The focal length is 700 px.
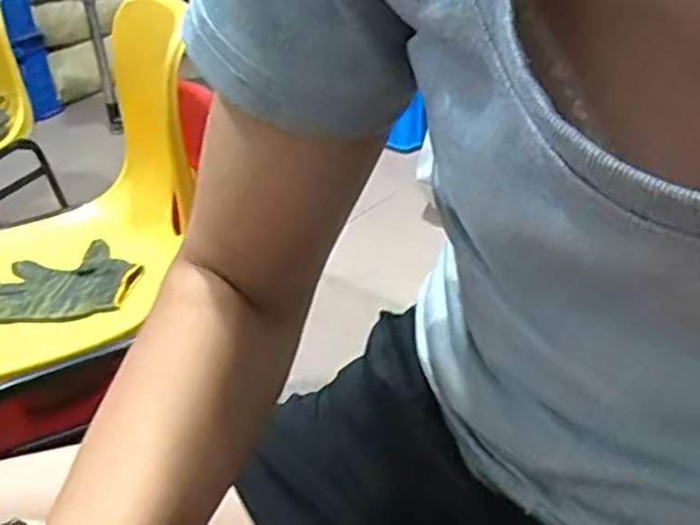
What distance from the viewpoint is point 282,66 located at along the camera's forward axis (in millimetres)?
225

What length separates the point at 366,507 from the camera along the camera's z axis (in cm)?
42.8

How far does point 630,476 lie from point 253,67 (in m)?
0.20

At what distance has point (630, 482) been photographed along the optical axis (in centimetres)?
26.2

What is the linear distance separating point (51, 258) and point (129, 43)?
0.959 feet

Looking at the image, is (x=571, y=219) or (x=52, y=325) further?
(x=52, y=325)

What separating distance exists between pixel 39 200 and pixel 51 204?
0.07m

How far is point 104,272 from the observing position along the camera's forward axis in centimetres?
84.3

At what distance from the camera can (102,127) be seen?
2609 millimetres

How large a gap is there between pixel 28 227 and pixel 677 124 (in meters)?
0.89

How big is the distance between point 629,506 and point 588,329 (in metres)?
0.11

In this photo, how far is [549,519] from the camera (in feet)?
0.99

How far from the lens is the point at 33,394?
73.3 cm

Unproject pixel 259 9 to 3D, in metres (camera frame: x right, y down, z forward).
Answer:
(-0.029, -0.081, 0.221)

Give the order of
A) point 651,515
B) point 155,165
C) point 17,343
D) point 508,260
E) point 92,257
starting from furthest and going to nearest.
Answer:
point 155,165, point 92,257, point 17,343, point 651,515, point 508,260

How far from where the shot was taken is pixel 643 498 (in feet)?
0.86

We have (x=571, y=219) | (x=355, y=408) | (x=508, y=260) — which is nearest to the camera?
(x=571, y=219)

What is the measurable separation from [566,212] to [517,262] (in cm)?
4.5

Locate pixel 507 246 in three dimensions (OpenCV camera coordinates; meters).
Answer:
(0.045, -0.005, 0.203)

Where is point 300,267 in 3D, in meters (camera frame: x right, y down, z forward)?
(-0.021, 0.002, 0.299)

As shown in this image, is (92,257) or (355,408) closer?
(355,408)

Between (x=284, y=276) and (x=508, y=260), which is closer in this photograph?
(x=508, y=260)

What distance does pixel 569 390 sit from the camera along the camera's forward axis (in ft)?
0.80
